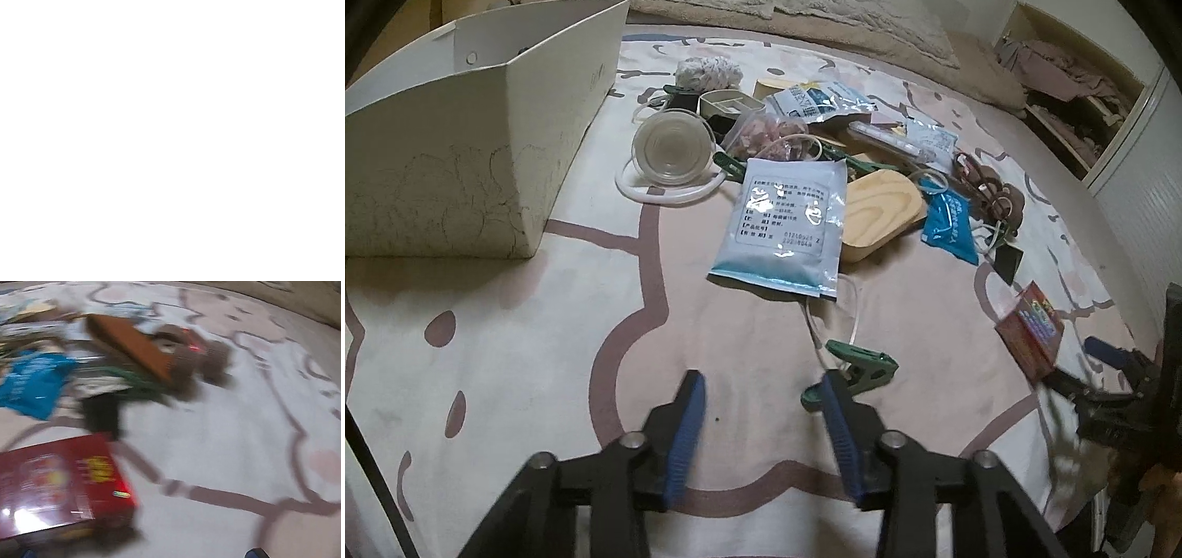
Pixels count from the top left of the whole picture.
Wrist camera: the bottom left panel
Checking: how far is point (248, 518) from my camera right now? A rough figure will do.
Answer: 14 cm
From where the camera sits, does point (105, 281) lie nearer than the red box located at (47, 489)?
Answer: nope
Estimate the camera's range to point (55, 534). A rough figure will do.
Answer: 9 cm
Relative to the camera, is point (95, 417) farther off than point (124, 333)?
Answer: nope
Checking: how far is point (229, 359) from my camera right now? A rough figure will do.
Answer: 24 cm
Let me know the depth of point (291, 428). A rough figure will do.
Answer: 22 cm
